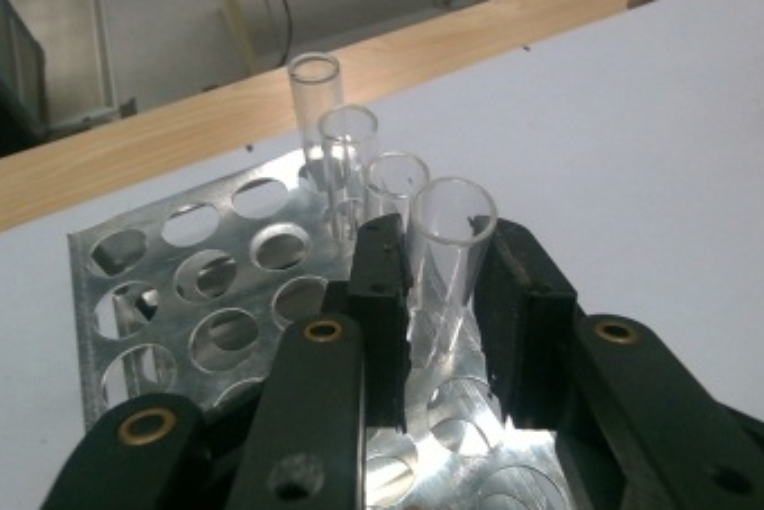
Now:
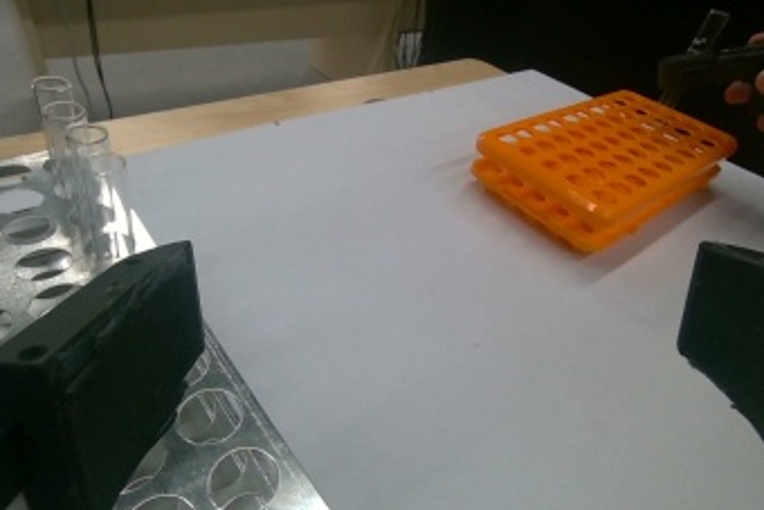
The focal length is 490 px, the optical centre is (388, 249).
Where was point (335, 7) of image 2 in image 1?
out of view
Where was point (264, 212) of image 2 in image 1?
[537, 190]
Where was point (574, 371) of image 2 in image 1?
out of view
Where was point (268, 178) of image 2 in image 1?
[532, 135]
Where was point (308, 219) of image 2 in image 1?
[601, 201]
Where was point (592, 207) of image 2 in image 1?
out of view
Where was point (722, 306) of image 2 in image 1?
on the gripper
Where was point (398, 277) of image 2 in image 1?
[760, 307]
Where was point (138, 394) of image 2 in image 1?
on the gripper
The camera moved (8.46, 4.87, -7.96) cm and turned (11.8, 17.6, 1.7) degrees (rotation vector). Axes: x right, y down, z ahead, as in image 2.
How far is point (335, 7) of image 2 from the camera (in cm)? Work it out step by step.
In image 1: out of view, so can't triangulate
Depth by eye ~ 168.6 cm
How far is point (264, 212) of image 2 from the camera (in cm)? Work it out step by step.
In image 1: (537, 190)
Lens distortion: small
Corrected for the turn = (537, 190) rotated by (-11.8, -17.6, -1.7) degrees = (381, 290)
Parallax in x = 381 - 264 = 117 px
Pixels from centre = 381 - 388 = -7 px
Depth = (focal length * move right - pixels from centre * move ahead) / parallax = (490 * 8.46 - (-7) * (-7.96)) / 117 = (4145.4 - 55.72) / 117 = 4089.68 / 117 = 35.0 cm
